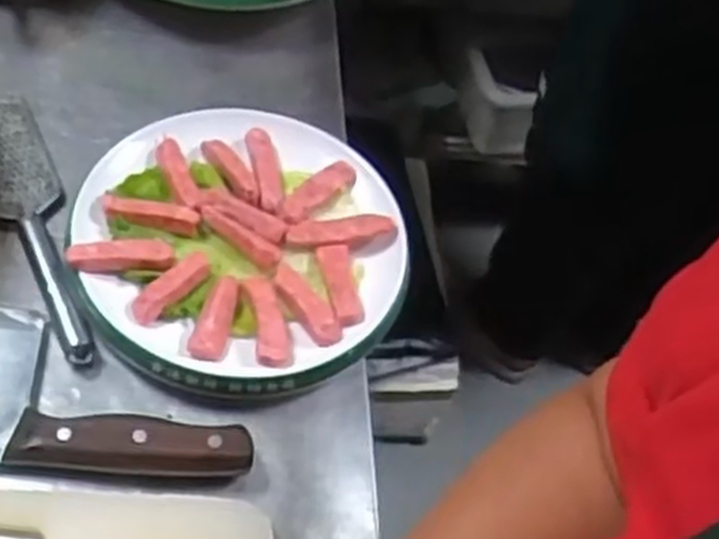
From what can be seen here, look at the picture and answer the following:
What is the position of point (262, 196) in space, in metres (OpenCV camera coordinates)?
(-0.063, -0.047, 0.603)

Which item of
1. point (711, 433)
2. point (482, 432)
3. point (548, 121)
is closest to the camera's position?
point (711, 433)

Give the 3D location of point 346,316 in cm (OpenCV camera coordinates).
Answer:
(-0.9, 2.7, 54.9)

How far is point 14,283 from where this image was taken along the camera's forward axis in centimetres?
54.3

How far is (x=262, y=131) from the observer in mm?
630

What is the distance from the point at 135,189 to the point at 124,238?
45 millimetres

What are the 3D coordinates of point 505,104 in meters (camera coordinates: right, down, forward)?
(0.257, -0.297, 1.713)

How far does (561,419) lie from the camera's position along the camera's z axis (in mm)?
422

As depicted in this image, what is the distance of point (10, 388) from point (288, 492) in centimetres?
16.1

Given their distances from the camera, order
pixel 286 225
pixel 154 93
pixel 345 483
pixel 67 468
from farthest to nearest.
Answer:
pixel 154 93
pixel 286 225
pixel 345 483
pixel 67 468

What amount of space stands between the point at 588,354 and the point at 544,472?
4.110 feet

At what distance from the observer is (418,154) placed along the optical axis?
5.423ft

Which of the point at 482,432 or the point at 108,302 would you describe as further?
the point at 482,432

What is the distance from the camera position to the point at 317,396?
1.794 ft

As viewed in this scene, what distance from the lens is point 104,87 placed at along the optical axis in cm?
67.2

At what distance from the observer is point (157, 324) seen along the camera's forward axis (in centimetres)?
52.7

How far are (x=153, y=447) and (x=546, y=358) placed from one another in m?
1.208

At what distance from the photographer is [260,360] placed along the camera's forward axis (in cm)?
51.6

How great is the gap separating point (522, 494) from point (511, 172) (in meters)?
1.444

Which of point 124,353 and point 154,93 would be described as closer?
point 124,353

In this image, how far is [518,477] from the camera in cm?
40.5

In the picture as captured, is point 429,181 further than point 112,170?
Yes

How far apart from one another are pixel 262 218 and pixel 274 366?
4.23 inches
